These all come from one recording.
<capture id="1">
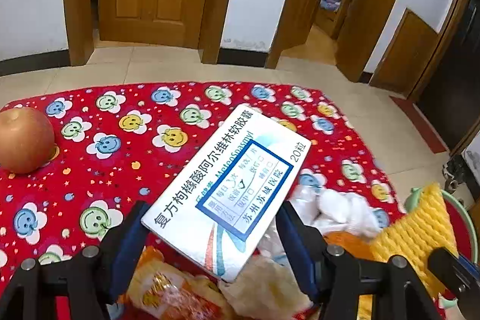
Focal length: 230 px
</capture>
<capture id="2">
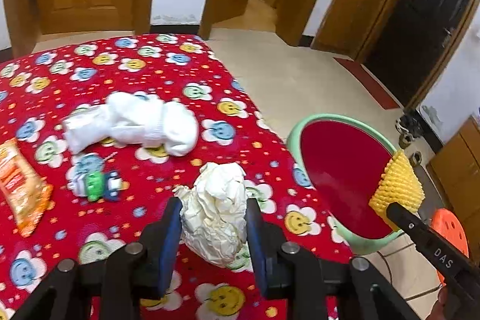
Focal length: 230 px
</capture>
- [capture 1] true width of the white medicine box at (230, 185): 0.05 m.
